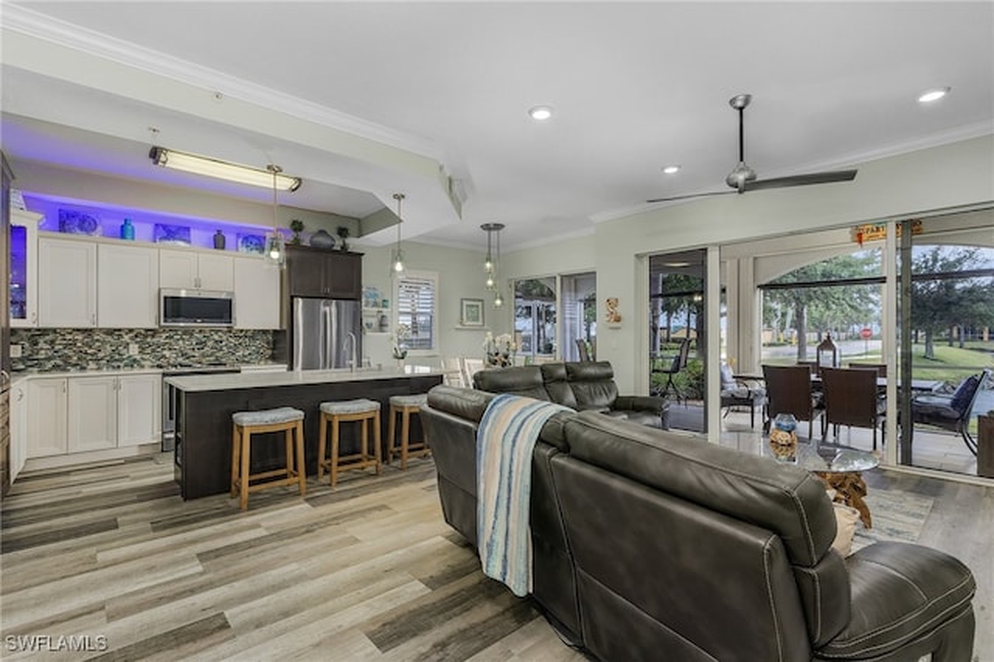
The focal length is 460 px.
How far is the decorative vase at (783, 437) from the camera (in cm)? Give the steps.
Edge pixels: (783, 413), (783, 460)
Actual size: about 30.8 cm
Size in pixels = 460 - 413 = 47 px
Distance from the camera = focal length * actual size / size in pixels = 460 * 30.8 / 47 = 301.4 cm
